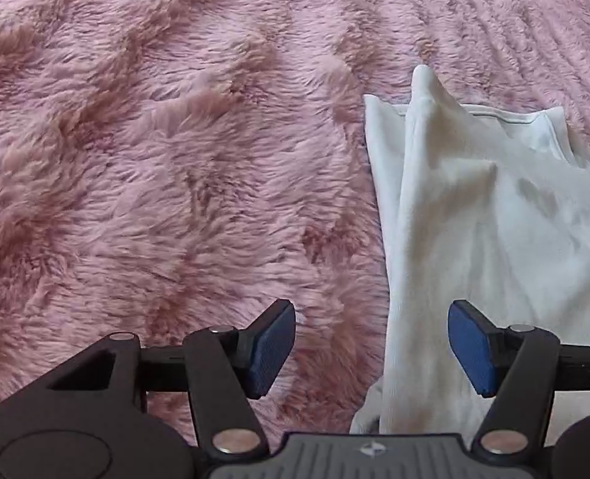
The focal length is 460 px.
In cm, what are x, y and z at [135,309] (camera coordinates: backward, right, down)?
(-16.5, -6.1, 2.7)

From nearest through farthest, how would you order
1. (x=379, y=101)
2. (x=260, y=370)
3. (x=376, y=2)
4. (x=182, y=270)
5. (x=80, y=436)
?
(x=80, y=436) → (x=260, y=370) → (x=182, y=270) → (x=379, y=101) → (x=376, y=2)

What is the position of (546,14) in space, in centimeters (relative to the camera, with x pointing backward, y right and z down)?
(-65.5, 44.0, -40.4)

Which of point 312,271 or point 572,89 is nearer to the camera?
point 312,271

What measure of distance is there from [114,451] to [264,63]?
25.0 cm

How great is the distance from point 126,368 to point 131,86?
0.185 m

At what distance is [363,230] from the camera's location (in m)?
0.222

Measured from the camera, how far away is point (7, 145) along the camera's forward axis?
179mm

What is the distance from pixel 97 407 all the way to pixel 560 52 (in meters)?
0.694

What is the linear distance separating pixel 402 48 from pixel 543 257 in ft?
0.707

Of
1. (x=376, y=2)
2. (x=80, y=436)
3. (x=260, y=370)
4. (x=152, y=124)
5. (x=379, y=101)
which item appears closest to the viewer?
(x=80, y=436)

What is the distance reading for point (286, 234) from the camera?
20.6 centimetres

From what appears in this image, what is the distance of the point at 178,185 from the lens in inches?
7.86

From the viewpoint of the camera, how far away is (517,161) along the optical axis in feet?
1.002

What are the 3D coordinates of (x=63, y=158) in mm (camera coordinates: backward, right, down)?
(-188, -107, -34)

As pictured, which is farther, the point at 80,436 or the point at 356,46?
the point at 356,46

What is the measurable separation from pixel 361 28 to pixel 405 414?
30.4 cm

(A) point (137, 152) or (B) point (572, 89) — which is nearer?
(A) point (137, 152)

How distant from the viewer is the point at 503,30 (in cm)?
49.4

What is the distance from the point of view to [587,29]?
0.757m

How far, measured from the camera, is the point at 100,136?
0.202m

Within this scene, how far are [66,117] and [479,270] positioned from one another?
0.225 metres

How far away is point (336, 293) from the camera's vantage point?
7.78 inches
